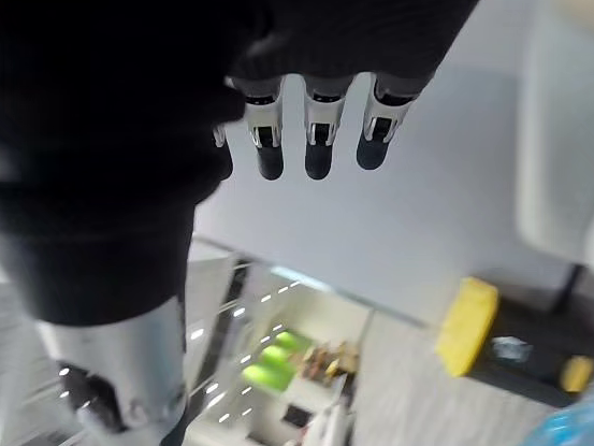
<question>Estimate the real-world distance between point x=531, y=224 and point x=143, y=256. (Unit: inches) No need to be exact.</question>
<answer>37 in.</answer>
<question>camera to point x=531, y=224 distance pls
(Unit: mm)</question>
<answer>802 mm.</answer>
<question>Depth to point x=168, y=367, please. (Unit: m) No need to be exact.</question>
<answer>0.08 m.</answer>
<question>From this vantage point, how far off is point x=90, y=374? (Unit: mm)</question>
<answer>72 mm.</answer>
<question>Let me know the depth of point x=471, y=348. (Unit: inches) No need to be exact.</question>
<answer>37 in.</answer>
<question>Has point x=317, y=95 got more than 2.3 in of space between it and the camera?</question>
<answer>Yes.</answer>
